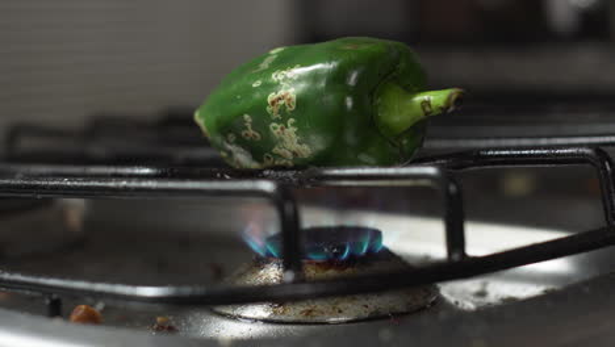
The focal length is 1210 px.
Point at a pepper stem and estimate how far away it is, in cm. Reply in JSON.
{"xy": [410, 107], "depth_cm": 58.0}
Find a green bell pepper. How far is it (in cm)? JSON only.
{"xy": [323, 107], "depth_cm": 58.6}
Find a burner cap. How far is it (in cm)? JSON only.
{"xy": [330, 304], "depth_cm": 55.7}
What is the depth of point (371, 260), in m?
0.575
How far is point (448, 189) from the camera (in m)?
0.477
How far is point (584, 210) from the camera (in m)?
0.759
